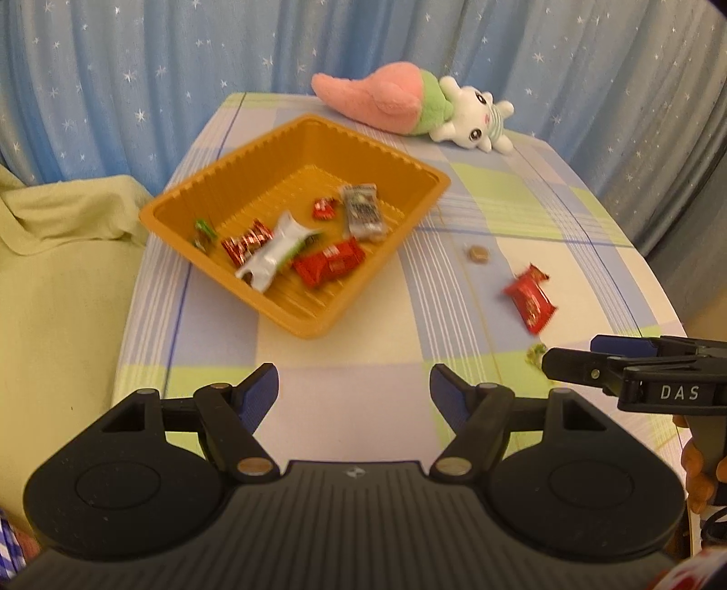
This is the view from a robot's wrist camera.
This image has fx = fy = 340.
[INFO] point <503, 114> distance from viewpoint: 575 millimetres
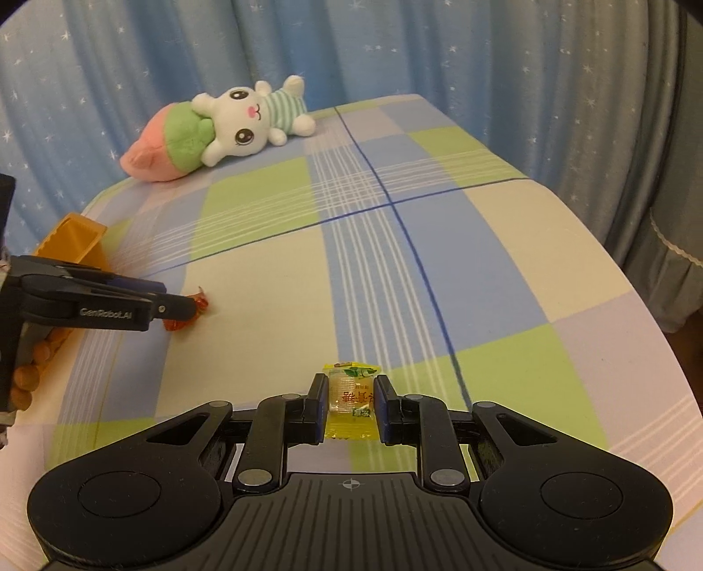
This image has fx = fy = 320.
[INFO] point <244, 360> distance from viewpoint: 226 millimetres
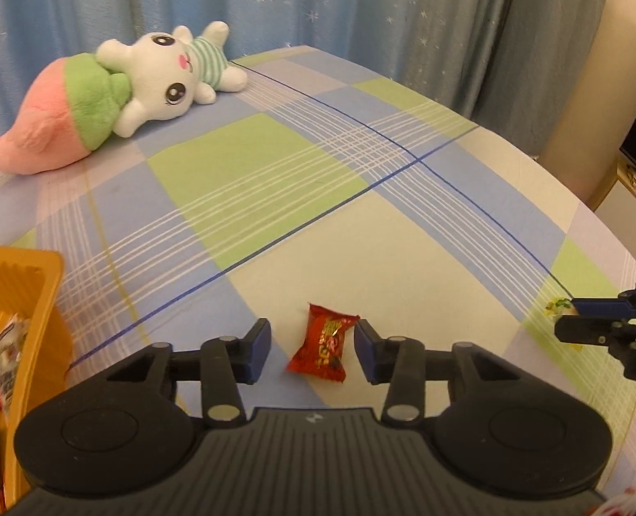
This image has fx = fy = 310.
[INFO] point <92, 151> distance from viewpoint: 286 millimetres
